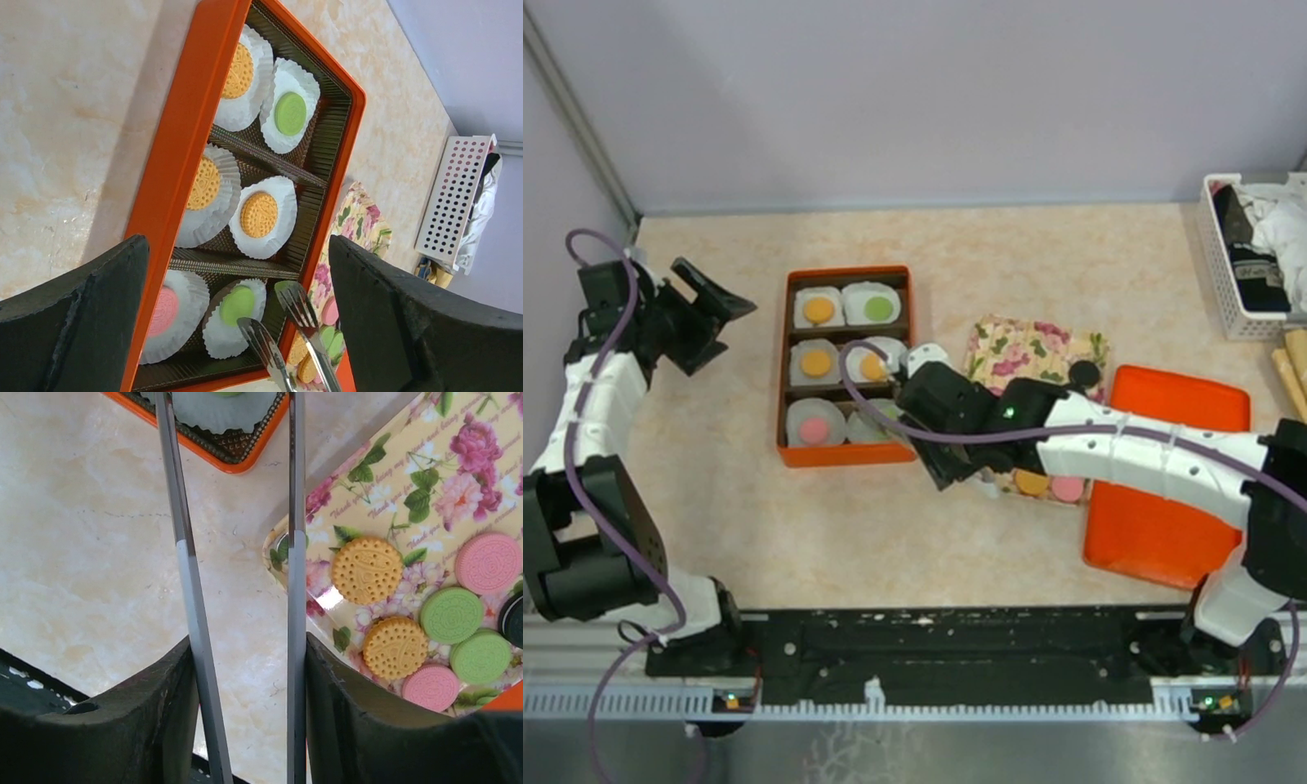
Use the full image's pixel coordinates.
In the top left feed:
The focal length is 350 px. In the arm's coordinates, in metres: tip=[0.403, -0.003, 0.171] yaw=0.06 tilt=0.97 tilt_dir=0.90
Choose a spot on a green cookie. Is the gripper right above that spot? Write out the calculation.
Green cookie: at (238, 304)
Where the gripper would land: (92, 191)
Gap right in the picture ~ 0.142 m
Gap up in the picture ~ -0.143 m
Picture right, in the arm's axes = (cos(yaw), sin(yaw)) = (cos(0.06), sin(0.06)) = (0.998, 0.060)
Picture up, in the arm's axes = (-sin(yaw), cos(yaw)) = (-0.060, 0.998)
Move = gap right * picture right + gap up * picture up = 0.142 * (0.998, 0.060) + (-0.143) * (-0.060, 0.998) = (0.150, -0.134) m
New position = tip + move = (0.403, -0.003) + (0.150, -0.134) = (0.553, -0.137) m
Length of the move = sqrt(0.150**2 + (-0.134)**2) = 0.201 m
Lined up (within 0.02 m)? 0.201 >= 0.02, so no
